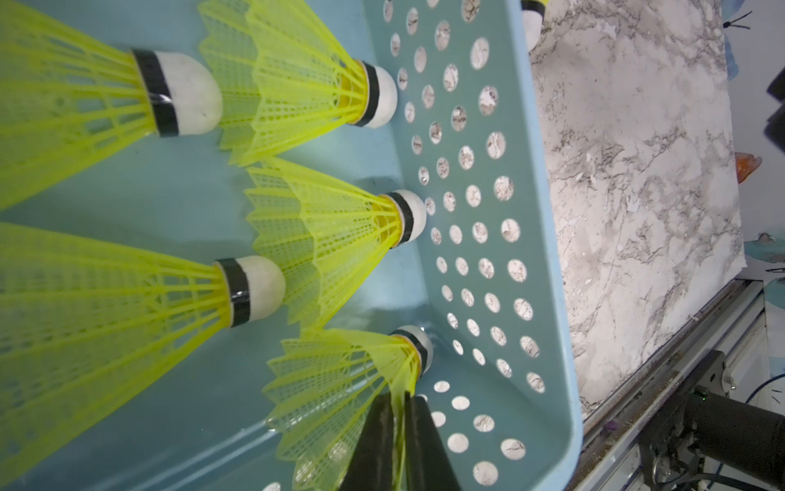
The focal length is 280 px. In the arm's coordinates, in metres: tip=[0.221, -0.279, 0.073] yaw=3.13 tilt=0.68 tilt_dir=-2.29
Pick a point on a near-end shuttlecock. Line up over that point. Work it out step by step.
Near-end shuttlecock: at (328, 229)
Going straight down, the gripper lands at: (348, 357)
Gap right in the image ≈ -0.017 m
Gap up in the image ≈ 0.059 m
Image right, in the arm's axes = (cos(yaw), sin(yaw)) = (cos(3.13), sin(3.13)) = (-1.000, 0.012)
Image up, in the arm's axes = (-sin(yaw), cos(yaw)) = (-0.012, -1.000)
Move = gap right × image right + gap up × image up = -0.017 × (-1.000, 0.012) + 0.059 × (-0.012, -1.000) = (0.016, -0.059) m
New position = tip + move = (0.221, -0.279) + (0.016, -0.059) = (0.237, -0.338) m
Length of the move = √(0.016² + (-0.059)²) = 0.061 m
Lined up already (within 0.02 m)? 0.061 ≥ 0.02, so no
